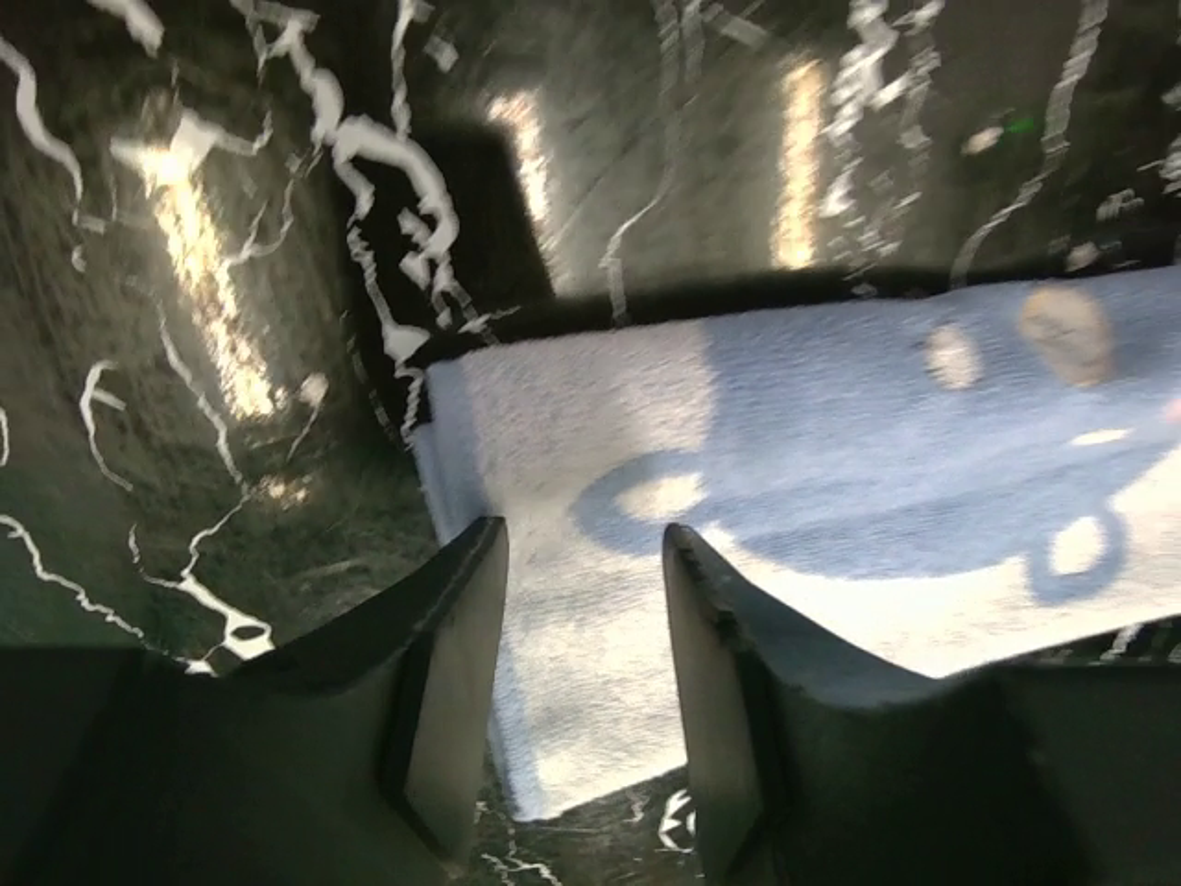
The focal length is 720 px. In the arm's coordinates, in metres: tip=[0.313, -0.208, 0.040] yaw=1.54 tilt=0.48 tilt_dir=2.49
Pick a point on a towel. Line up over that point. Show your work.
Towel: at (892, 462)
Spot straight below the gripper: (574, 523)
Error right in the picture ≈ 0.076 m
Error up in the picture ≈ 0.006 m
Picture right, in the arm's axes = (cos(yaw), sin(yaw)) = (cos(1.54), sin(1.54)) = (0.031, 1.000)
Picture up, in the arm's axes = (-sin(yaw), cos(yaw)) = (-1.000, 0.031)
Move = error right × picture right + error up × picture up = 0.076 × (0.031, 1.000) + 0.006 × (-1.000, 0.031) = (-0.004, 0.076) m
New position = tip + move = (0.313, -0.208) + (-0.004, 0.076) = (0.309, -0.132) m
Length of the move = √((-0.004)² + 0.076²) = 0.076 m
Already lined up (within 0.02 m)? 0.076 ≥ 0.02, so no
